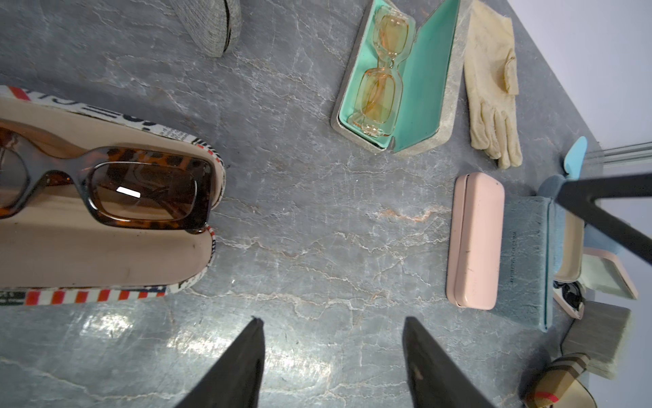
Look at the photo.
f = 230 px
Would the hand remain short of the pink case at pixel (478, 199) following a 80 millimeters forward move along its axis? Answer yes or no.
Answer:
Yes.
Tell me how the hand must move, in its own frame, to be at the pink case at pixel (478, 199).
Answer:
It's 193 millimeters right, 42 millimeters down and 199 millimeters forward in the gripper's frame.
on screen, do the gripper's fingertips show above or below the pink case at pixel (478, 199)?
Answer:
The gripper's fingertips appear below the pink case at pixel (478, 199) in the image.
